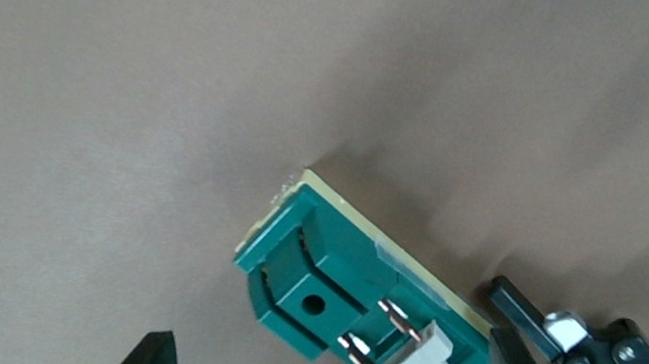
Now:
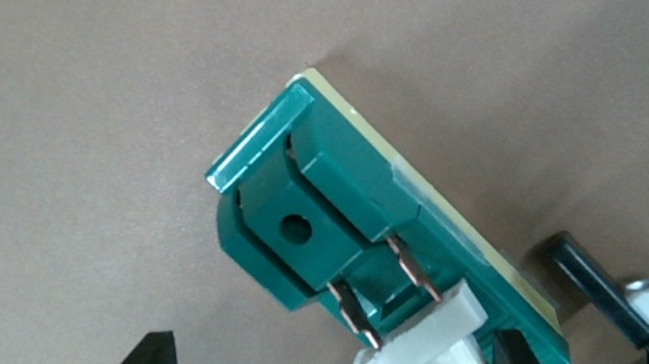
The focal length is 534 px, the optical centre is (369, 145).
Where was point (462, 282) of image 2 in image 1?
[433, 324]
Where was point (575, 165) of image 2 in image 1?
[507, 227]
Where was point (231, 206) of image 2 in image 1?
[260, 286]
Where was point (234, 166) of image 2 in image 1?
[256, 253]
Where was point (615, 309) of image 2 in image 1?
[535, 333]
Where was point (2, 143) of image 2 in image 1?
[49, 235]
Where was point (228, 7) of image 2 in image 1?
[240, 125]
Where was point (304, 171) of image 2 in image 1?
[318, 265]
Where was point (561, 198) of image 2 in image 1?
[498, 251]
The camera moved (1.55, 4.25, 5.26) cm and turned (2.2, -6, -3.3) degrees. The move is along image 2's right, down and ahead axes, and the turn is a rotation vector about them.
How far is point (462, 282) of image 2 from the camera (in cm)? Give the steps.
Same point in image 1: (433, 324)
Lens distortion: small
With the camera's turn undone = (433, 324) rotated by (-2.2, 6, 3.3) degrees = (481, 356)
Parallax in y = 356 - 282 = 74 px
Pixels from centre = 356 - 145 = 211 px
Depth = (focal length * move down - pixels from centre * move ahead) / parallax = (534 * 4.25 - 211 * 5.26) / 74 = (2269.5 - 1109.86) / 74 = 1159.64 / 74 = 15.7 cm
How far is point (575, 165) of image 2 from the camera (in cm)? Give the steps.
Same point in image 1: (507, 227)
Lens distortion: small
With the camera's turn undone = (507, 227) rotated by (-2.2, 6, 3.3) degrees = (564, 261)
Parallax in y = 261 - 165 = 96 px
Pixels from centre = 261 - 145 = 116 px
Depth = (focal length * move down - pixels from centre * move ahead) / parallax = (534 * 4.25 - 116 * 5.26) / 96 = (2269.5 - 610.16) / 96 = 1659.34 / 96 = 17.3 cm
